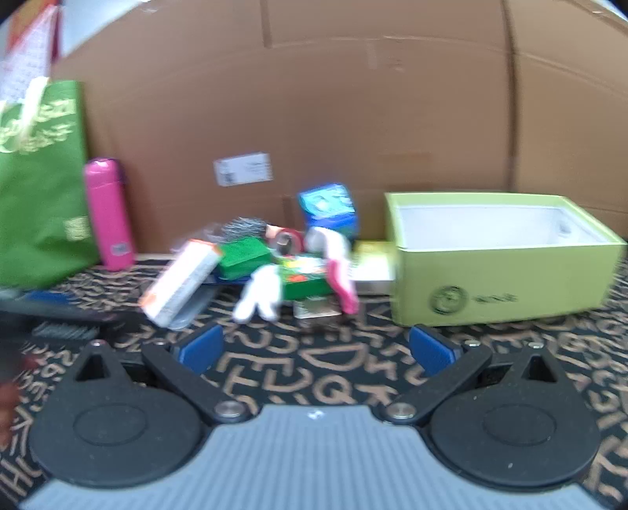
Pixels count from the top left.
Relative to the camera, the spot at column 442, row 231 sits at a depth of 36.3 centimetres.
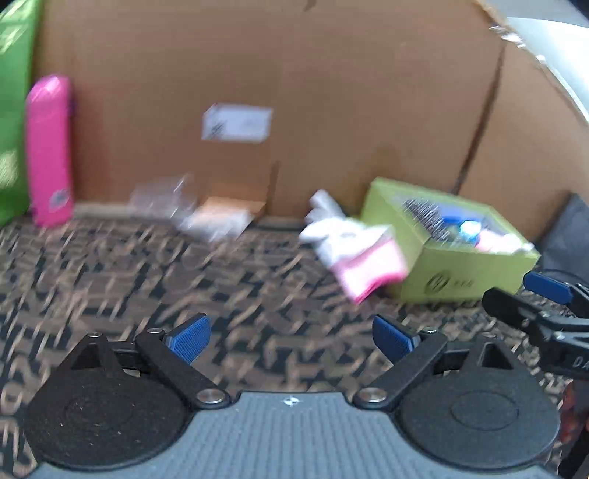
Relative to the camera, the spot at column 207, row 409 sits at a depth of 5.3 centimetres.
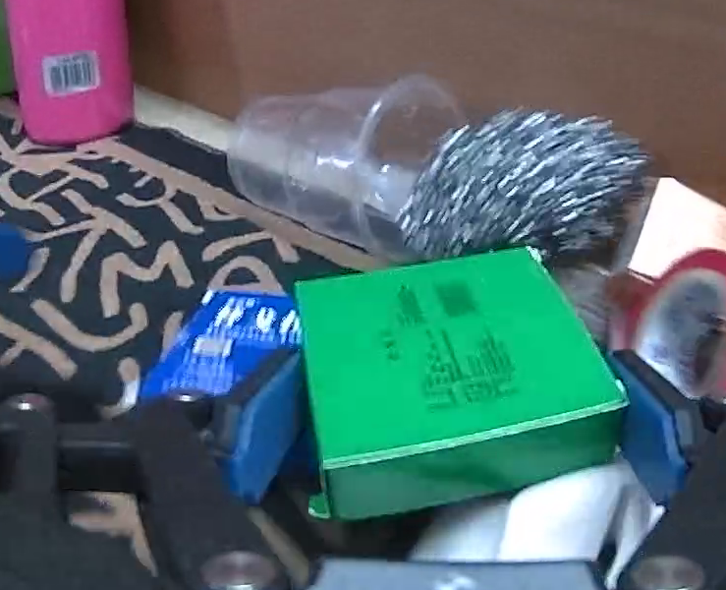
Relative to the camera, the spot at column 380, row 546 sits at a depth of 14.3 centimetres.
